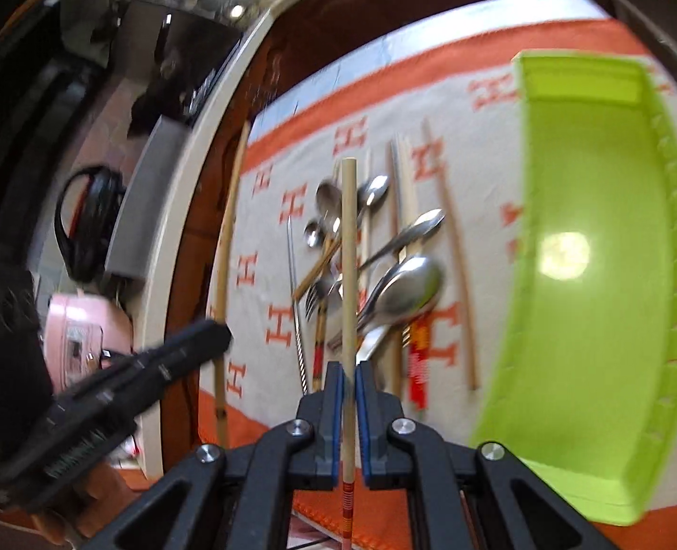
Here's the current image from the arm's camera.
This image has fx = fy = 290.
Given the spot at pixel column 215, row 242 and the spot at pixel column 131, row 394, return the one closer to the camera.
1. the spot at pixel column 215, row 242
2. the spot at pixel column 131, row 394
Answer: 2
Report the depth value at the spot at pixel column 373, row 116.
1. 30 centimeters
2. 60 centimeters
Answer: 1
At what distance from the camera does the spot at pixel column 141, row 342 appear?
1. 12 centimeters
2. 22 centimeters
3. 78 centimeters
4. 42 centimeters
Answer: 4
